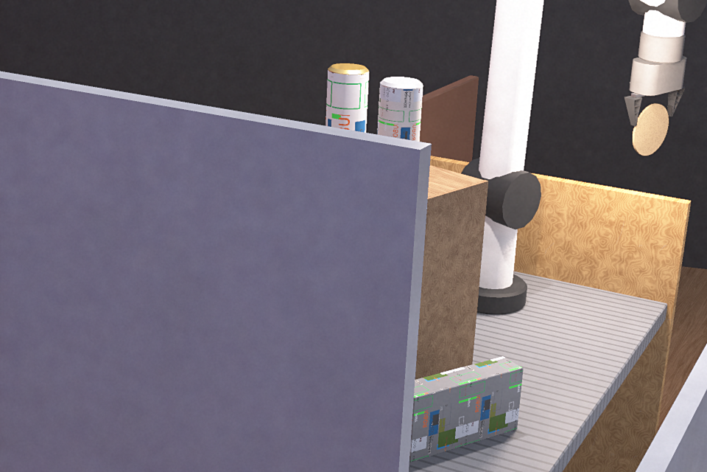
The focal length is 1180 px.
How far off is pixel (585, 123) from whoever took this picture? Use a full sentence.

Pixel (585, 123) is at a depth of 418 cm.

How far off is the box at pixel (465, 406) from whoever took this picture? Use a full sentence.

The box at pixel (465, 406) is at a depth of 144 cm.

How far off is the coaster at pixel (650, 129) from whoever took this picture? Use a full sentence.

The coaster at pixel (650, 129) is at a depth of 209 cm.

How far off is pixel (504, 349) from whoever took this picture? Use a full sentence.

Pixel (504, 349) is at a depth of 174 cm.

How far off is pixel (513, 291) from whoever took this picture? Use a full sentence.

Pixel (513, 291) is at a depth of 186 cm.

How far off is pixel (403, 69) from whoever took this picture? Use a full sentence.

Pixel (403, 69) is at a depth of 425 cm.

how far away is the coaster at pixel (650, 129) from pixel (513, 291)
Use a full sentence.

From pixel (513, 291) to the coaster at pixel (650, 129) it is 45 cm.

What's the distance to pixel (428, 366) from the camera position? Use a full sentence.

The camera sees pixel (428, 366) at a depth of 154 cm.

